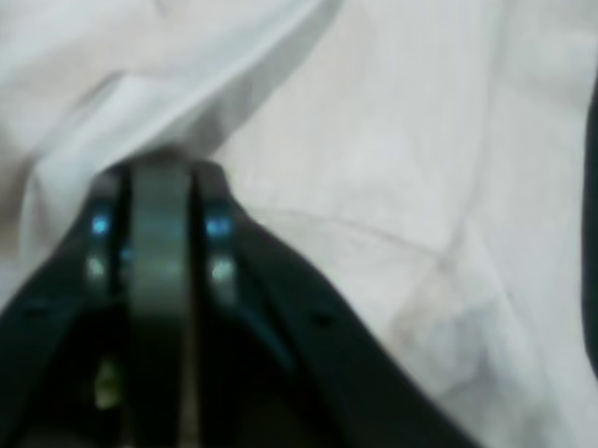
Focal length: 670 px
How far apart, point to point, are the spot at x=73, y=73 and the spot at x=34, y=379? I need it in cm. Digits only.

7

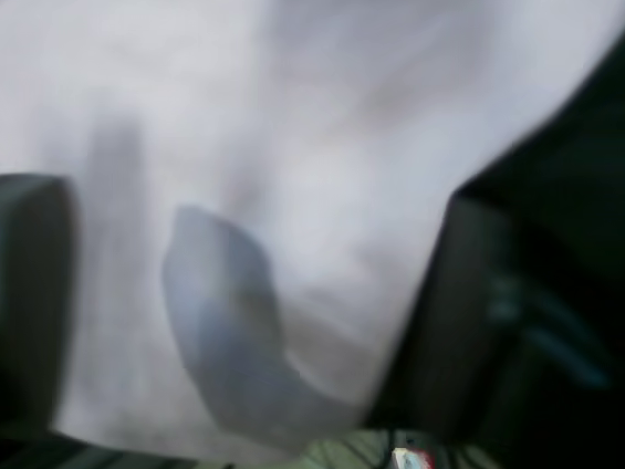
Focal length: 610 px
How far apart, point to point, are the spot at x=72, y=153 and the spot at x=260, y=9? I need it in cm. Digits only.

6

